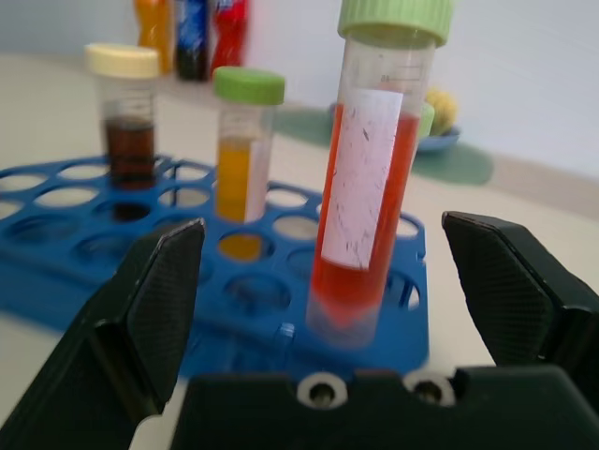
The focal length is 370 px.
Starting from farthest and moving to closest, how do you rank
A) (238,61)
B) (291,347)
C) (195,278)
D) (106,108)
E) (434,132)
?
(238,61) → (434,132) → (106,108) → (291,347) → (195,278)

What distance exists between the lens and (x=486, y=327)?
0.084 m

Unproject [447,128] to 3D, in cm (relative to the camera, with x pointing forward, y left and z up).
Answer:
(53.7, -21.7, 13.8)

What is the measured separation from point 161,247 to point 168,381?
0.027m

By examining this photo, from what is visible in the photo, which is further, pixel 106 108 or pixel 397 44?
pixel 106 108

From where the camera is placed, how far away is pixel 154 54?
0.607 ft

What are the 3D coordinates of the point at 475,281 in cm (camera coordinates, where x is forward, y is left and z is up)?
(8.8, -4.3, -1.4)

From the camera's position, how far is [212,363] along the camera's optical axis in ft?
0.433

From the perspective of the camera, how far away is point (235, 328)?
0.129 m

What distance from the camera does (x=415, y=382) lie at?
52mm

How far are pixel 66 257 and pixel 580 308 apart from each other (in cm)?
17.3

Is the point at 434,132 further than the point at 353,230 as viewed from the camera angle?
Yes

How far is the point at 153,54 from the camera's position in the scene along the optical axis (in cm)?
18.3

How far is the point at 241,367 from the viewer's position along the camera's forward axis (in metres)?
0.131

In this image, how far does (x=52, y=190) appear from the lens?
210 mm

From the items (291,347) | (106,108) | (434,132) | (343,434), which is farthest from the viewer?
(434,132)

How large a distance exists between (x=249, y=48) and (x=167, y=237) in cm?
71.9

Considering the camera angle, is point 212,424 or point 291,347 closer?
point 212,424

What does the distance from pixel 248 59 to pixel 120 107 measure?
0.591 meters

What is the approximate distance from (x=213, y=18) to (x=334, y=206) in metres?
0.686

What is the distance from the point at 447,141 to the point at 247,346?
0.455 meters

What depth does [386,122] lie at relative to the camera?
0.104m

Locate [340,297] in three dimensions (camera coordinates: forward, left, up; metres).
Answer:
(0.124, -0.014, -0.025)
